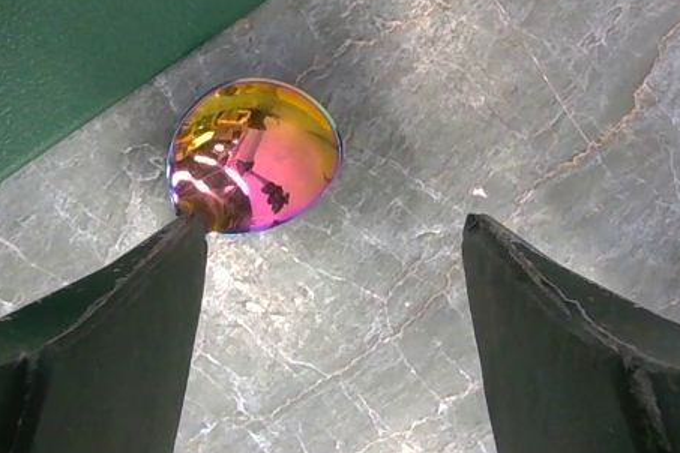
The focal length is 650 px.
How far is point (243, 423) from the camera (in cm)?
20.1
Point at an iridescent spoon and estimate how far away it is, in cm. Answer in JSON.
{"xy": [257, 147], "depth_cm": 14.8}
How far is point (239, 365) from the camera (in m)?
0.195
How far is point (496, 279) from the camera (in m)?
0.119
